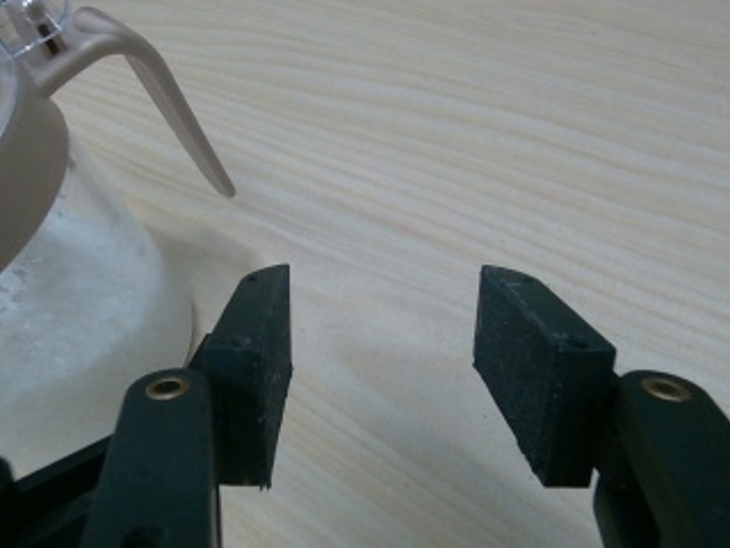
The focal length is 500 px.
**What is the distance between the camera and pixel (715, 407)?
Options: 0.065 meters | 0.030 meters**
0.065 meters

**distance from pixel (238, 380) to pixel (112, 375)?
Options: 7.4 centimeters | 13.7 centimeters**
7.4 centimeters

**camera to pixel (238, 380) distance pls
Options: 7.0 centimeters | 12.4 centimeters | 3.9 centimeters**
7.0 centimeters

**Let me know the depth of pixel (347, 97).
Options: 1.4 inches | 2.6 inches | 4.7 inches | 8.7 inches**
8.7 inches

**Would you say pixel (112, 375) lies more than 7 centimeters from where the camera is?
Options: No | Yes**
Yes

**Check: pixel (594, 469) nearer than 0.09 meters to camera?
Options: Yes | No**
Yes

